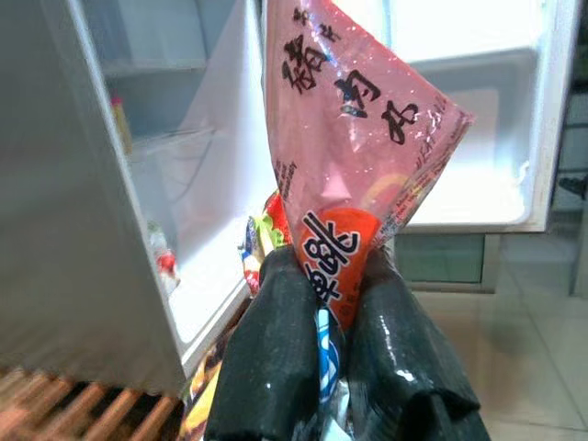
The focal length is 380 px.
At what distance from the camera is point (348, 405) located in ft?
0.220

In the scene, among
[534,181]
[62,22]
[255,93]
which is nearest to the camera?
[62,22]

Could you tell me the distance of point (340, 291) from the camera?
6.8cm

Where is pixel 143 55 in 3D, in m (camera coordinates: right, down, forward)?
(-0.201, -0.215, 0.488)

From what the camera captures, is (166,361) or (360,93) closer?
(360,93)

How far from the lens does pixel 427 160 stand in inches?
2.48

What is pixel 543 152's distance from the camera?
48.3 cm

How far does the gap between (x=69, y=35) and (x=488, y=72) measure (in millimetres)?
487

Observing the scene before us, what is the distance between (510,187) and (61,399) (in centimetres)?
62.7

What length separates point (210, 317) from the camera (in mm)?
443

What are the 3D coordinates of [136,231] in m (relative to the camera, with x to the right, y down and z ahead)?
(-0.136, 0.010, 0.316)

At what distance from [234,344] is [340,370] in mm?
20

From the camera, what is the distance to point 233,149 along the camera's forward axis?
665mm

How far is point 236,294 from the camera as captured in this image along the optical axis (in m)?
0.494

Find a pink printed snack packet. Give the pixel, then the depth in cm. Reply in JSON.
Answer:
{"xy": [354, 138], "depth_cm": 6.3}

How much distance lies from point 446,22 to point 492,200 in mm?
253

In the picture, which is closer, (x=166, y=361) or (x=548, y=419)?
(x=166, y=361)

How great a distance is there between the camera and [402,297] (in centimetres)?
6.2
